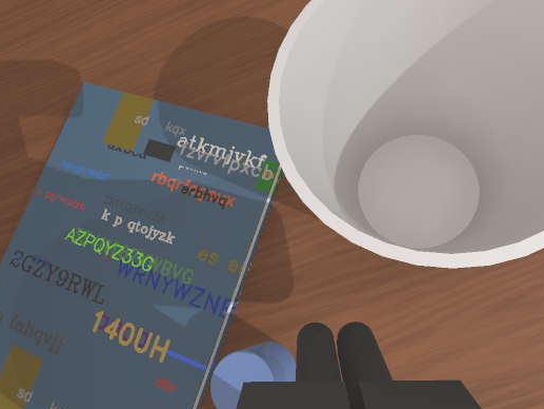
Input: Which way should you move, and how far in each direction, so you point directly at the book? Tell me briefly.
Output: About 0.099 metres left and 0.007 metres up.
Input: fingers -> the cup: lateral, vertical, depth? Tell me briefly.
Output: 0.049 metres right, 0.085 metres up and 0.028 metres forward in the hand's frame.
Input: Along the approach direction, how far must the gripper still advance to reach the book? Tell me briefly.
Output: About 0.061 metres.
Input: left shift needed to align gripper with the cylinder? True or false?
Output: true
